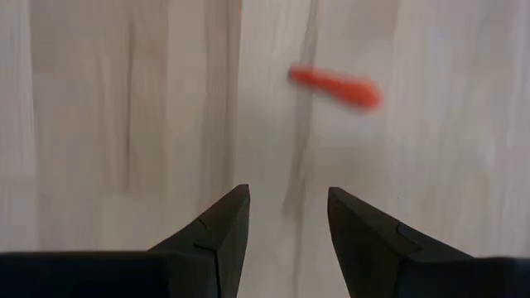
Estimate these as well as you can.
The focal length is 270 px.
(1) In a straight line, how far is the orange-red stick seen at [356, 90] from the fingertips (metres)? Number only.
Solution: 0.088
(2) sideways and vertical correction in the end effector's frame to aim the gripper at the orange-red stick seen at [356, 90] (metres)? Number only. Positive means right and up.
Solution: 0.044, 0.032
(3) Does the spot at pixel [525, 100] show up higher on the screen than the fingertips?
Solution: yes
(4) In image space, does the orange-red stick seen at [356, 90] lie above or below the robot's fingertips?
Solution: above
